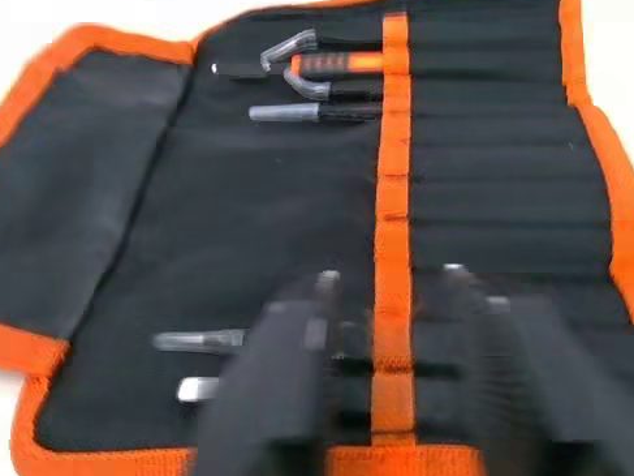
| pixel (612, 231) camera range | 12.6 cm |
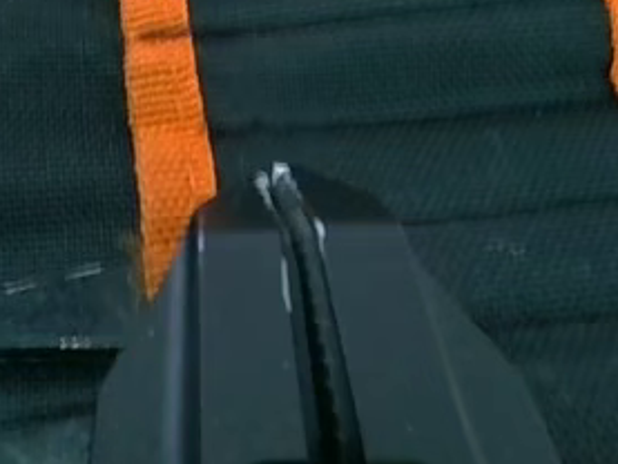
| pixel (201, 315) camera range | 6.7 cm |
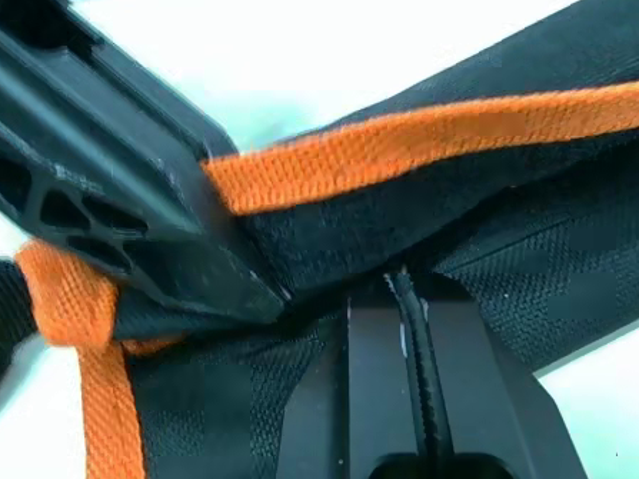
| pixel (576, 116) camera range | 7.9 cm |
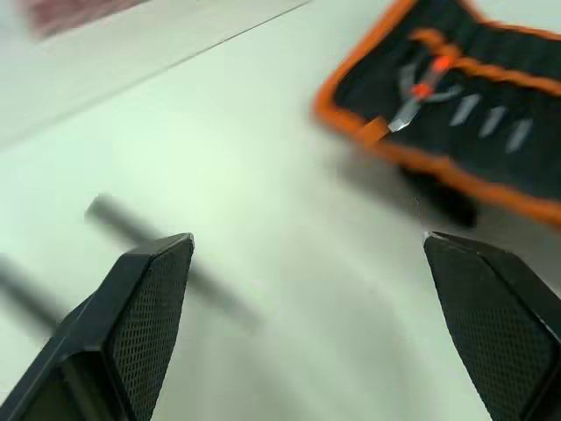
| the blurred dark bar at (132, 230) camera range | 15.6 cm |
